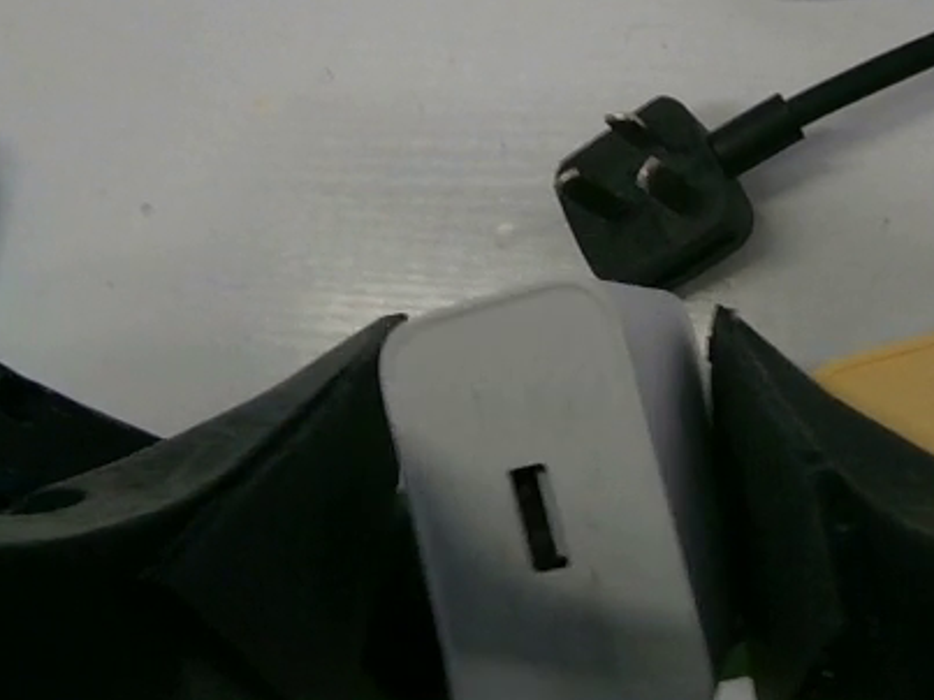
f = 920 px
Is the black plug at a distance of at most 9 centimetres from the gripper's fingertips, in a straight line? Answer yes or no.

yes

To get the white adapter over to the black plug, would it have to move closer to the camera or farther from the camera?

farther

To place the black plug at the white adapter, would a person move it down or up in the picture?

down

